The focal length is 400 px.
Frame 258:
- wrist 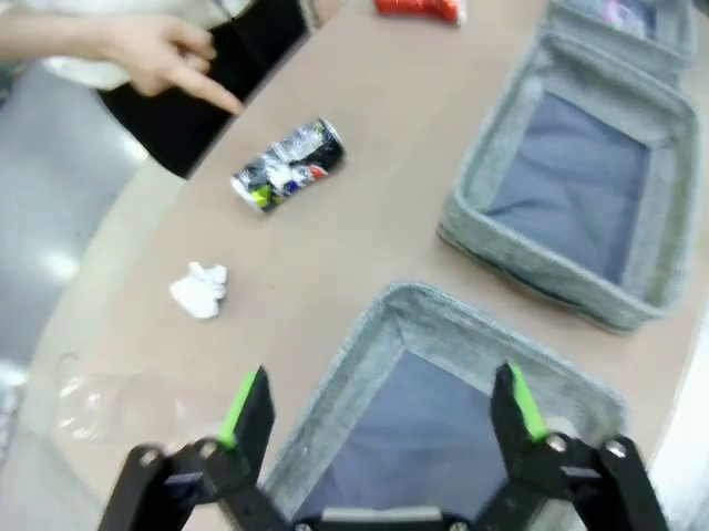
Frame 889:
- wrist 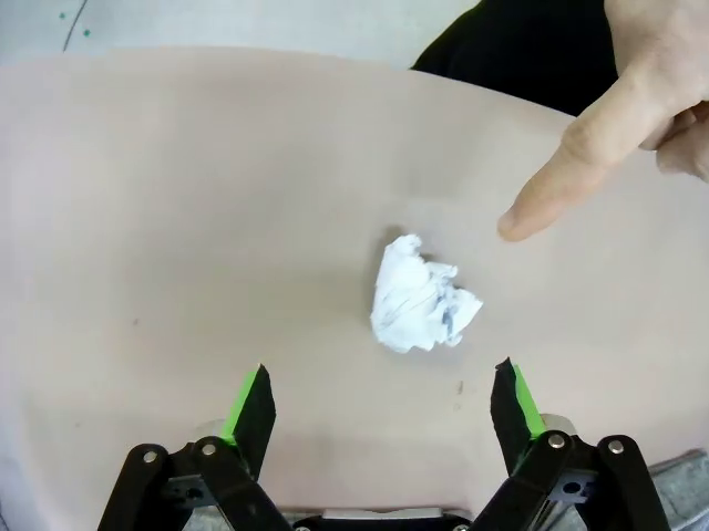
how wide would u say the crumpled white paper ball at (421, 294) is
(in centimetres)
4.9 cm
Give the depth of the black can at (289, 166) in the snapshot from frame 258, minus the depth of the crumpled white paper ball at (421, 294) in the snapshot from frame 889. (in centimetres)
20.5 cm
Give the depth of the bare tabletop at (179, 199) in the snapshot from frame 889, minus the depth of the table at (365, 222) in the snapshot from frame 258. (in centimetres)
-21.5 cm
